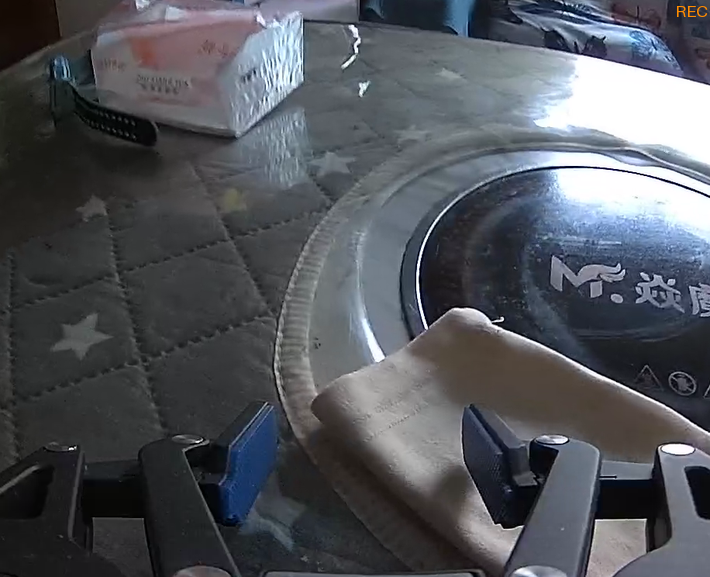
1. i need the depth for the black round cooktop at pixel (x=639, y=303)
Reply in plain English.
The depth of the black round cooktop at pixel (x=639, y=303) is 23.0cm.
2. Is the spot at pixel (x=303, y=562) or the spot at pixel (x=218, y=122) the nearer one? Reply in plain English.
Of the spot at pixel (x=303, y=562) and the spot at pixel (x=218, y=122), the shallower in depth is the spot at pixel (x=303, y=562).
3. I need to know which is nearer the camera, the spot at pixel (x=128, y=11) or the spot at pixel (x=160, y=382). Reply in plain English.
Of the two, the spot at pixel (x=128, y=11) and the spot at pixel (x=160, y=382), the one nearest the camera is the spot at pixel (x=160, y=382).
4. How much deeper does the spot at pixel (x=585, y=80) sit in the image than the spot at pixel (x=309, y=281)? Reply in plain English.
The difference in camera distance, the spot at pixel (x=585, y=80) minus the spot at pixel (x=309, y=281), is 19.6cm.
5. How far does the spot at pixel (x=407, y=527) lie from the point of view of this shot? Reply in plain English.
From where the picture was taken, the spot at pixel (x=407, y=527) is about 15.5cm away.
